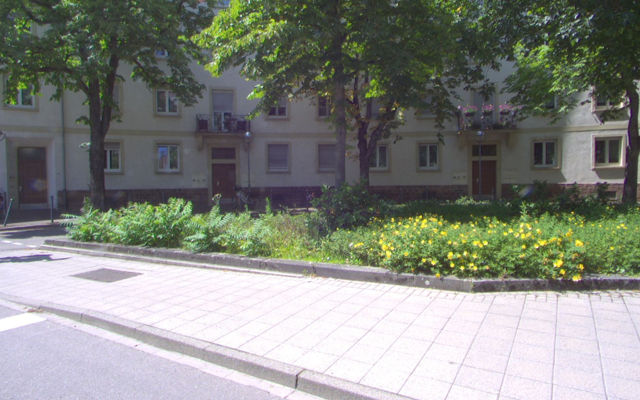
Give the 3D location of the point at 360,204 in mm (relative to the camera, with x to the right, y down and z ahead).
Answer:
(788, 77, 8069)

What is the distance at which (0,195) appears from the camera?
54.9 feet

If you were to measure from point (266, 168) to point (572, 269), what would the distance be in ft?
65.4

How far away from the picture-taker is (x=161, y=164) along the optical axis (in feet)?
73.8

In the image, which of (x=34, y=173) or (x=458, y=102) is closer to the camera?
(x=34, y=173)

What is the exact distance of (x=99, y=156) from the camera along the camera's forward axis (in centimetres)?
1749

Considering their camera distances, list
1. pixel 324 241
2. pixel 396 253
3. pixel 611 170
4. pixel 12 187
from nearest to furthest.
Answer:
pixel 396 253 → pixel 324 241 → pixel 12 187 → pixel 611 170

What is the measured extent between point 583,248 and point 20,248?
11.7 metres

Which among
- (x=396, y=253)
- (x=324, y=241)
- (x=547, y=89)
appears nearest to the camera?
(x=396, y=253)

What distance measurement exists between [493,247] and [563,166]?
21329 millimetres

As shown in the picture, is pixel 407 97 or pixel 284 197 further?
pixel 284 197

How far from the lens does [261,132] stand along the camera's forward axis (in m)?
23.6

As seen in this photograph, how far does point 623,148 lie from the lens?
2225cm

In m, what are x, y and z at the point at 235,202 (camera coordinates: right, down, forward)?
(-4.39, 0.14, 20.84)

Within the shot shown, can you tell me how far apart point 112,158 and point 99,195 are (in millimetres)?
4512

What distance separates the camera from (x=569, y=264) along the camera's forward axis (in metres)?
5.05

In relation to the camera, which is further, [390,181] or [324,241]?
[390,181]

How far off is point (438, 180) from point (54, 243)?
65.9 ft

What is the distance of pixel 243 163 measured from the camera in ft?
76.9

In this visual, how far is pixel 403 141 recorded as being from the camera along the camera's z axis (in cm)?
2441

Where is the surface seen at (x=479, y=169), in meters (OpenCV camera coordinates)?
(9.37, -1.71, 24.31)

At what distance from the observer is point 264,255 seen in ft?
22.9

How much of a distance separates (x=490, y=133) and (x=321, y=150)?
9690 millimetres
